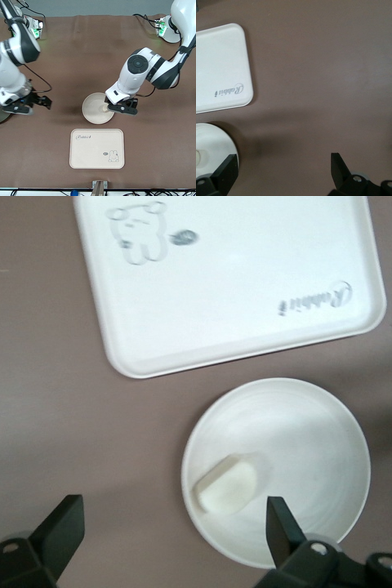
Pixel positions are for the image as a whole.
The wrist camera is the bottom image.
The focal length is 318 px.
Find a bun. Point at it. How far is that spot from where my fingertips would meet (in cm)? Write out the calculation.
Where the fingertips would meet: pixel (174, 515), depth: about 16.4 cm
Bun: pixel (228, 483), depth: about 31.1 cm
Forward = object depth - fingertip depth = 31.1 - 16.4 = 14.7 cm
Right of the fingertips: about 4.4 cm
Down from the fingertips: about 2.5 cm
Straight-line distance = sqrt(forward^2 + right^2 + down^2) = sqrt(14.7^2 + 4.4^2 + 2.5^2) = 15.5 cm
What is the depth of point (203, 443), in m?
0.33
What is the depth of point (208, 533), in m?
0.32
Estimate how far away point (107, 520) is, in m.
0.34
